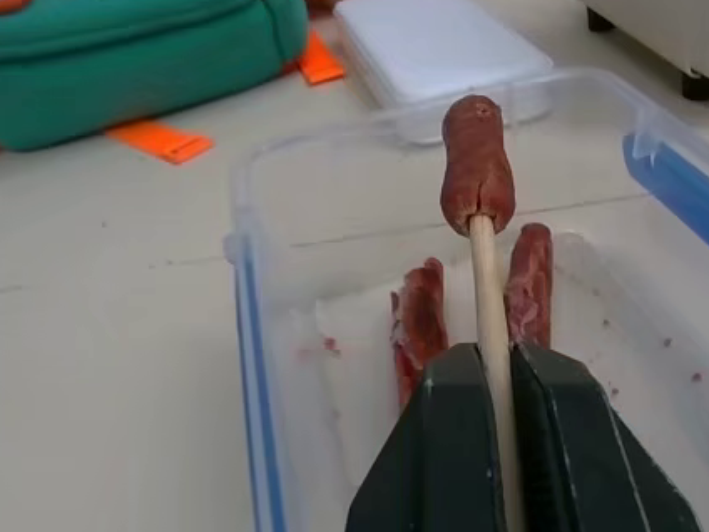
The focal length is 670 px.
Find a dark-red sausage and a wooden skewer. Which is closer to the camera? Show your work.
Dark-red sausage: at (474, 164), depth ≈ 13.2 cm
Wooden skewer: at (492, 313), depth ≈ 10.1 cm
Depths: 10.1 < 13.2
Closer to the camera: wooden skewer
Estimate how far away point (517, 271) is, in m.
0.210
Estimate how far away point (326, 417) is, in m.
0.212
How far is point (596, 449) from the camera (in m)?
0.069
